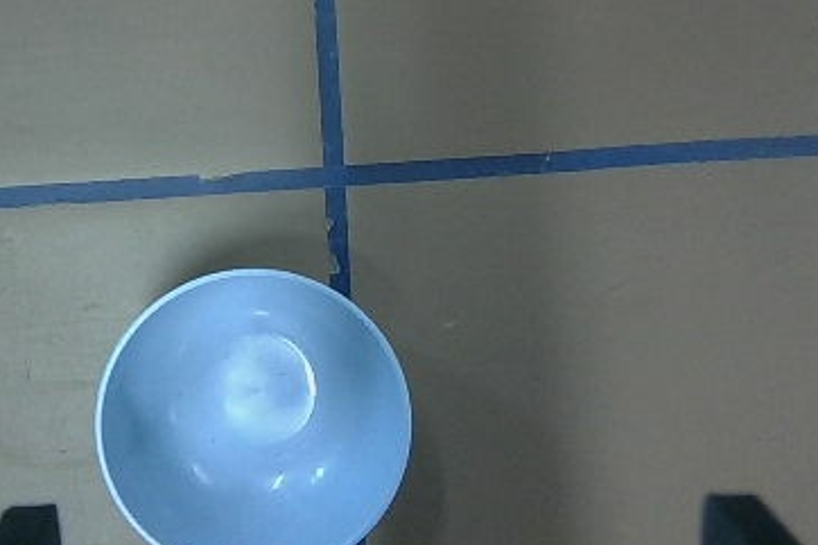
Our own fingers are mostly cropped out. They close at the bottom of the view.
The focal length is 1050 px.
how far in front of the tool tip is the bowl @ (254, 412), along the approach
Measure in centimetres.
33.7 cm
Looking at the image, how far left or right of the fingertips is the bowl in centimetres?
3.2 cm to the left
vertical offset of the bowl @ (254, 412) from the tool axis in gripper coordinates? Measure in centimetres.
10.8 cm down
